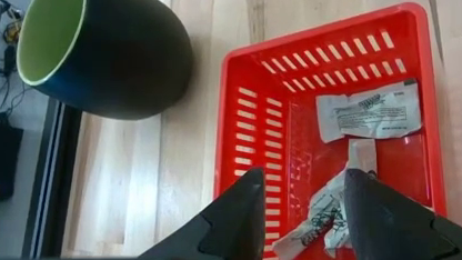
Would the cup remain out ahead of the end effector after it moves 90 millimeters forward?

yes

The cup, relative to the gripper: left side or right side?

That's left.

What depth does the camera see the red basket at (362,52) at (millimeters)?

About 189 millimeters from the camera.

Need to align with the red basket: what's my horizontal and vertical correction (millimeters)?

Move 37 millimeters right and 25 millimeters up.

